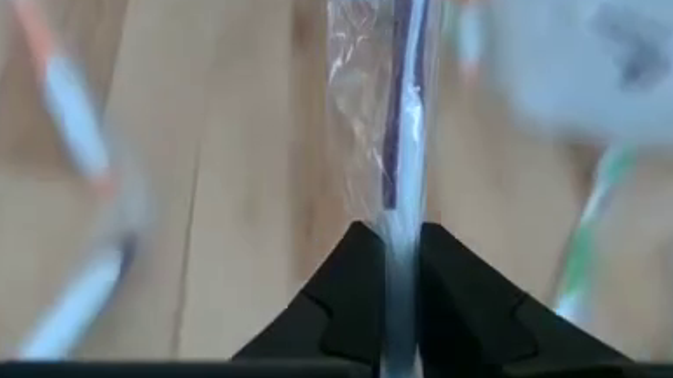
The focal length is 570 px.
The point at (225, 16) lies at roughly 306 millimeters from the camera.
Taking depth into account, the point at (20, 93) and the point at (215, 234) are 105 millimeters apart.
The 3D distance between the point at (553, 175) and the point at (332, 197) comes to 147 millimeters.
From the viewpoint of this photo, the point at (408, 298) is 96 millimeters away.
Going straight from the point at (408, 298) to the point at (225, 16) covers 249 millimeters.
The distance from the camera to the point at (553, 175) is 338 millimeters.
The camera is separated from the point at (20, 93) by 244 millimeters.
